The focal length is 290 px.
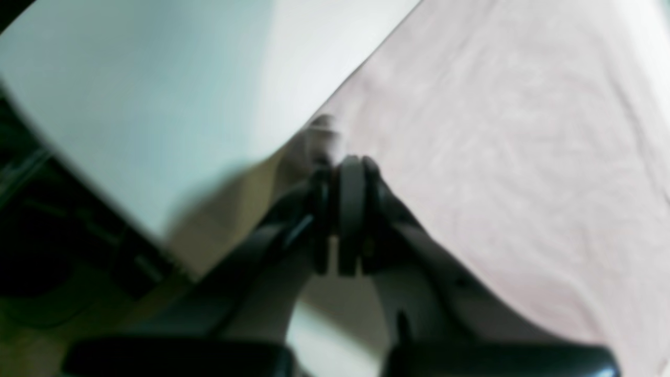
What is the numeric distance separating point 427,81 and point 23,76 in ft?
0.778

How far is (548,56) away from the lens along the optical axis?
0.884ft

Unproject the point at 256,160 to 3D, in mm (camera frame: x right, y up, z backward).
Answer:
(-50, 19, -170)

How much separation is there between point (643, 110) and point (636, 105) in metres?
0.016

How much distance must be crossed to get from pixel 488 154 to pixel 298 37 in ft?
0.595

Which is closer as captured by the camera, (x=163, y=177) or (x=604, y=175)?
(x=163, y=177)

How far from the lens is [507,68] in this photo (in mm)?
250

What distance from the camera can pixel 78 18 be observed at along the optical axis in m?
0.133

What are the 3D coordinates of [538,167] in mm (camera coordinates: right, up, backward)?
(188, 23, -270)

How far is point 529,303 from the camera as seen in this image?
0.265 m

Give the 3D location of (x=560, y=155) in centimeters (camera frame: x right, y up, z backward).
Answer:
(21.9, 3.6, -28.1)

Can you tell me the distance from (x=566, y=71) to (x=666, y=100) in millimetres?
203

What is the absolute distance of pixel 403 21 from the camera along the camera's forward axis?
0.214 metres

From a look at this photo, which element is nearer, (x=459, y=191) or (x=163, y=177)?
(x=163, y=177)

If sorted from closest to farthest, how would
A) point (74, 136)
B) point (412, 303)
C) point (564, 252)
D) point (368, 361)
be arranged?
point (412, 303), point (74, 136), point (368, 361), point (564, 252)

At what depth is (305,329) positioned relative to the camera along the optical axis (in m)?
0.188

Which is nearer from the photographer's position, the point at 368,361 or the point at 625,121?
the point at 368,361

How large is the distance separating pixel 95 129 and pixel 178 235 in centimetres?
6.7

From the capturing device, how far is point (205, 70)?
0.511 feet

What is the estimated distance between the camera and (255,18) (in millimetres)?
165

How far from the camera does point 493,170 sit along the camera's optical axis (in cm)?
24.9

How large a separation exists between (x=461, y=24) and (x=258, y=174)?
202 mm

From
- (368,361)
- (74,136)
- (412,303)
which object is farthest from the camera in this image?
(368,361)
